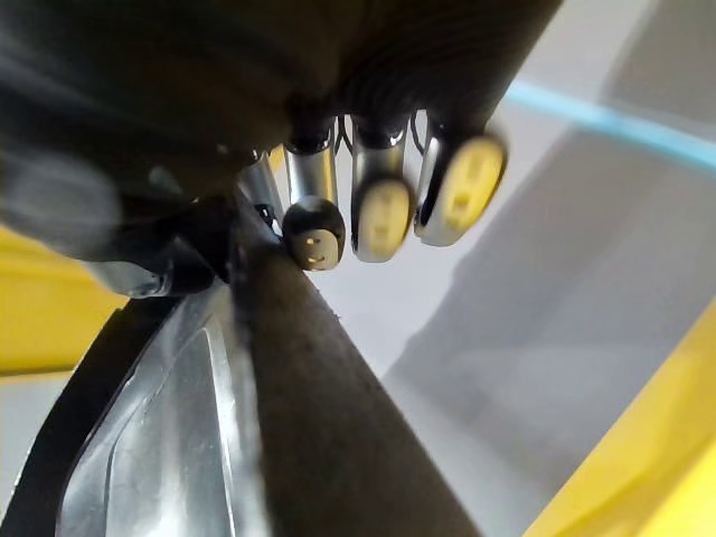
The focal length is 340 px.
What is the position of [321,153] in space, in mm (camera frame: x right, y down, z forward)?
(-9, -40, 105)

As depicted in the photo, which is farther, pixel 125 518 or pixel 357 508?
pixel 125 518

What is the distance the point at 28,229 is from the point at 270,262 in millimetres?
45

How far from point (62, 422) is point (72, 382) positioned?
0.054 ft

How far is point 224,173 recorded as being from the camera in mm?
68

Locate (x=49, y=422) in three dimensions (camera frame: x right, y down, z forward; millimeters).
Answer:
(-104, 48, 115)

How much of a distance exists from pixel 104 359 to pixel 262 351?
0.304 ft

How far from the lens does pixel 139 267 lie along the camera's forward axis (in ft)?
0.293

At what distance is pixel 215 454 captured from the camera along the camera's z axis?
6.8 cm

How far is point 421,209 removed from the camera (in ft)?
0.378

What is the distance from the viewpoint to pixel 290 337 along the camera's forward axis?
0.229 ft

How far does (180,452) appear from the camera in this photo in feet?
0.262

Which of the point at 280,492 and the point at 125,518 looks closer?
the point at 280,492

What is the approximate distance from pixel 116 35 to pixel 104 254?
5.5 centimetres

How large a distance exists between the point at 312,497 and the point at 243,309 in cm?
3.9

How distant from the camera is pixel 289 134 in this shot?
0.064m

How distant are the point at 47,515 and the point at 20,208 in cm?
11.6

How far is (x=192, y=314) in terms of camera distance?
10.1 cm

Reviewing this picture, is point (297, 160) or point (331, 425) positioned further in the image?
point (297, 160)

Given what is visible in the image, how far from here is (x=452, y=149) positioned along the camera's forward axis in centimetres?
8.6

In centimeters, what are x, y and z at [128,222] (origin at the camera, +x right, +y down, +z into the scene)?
(-4.8, -1.3, 7.3)
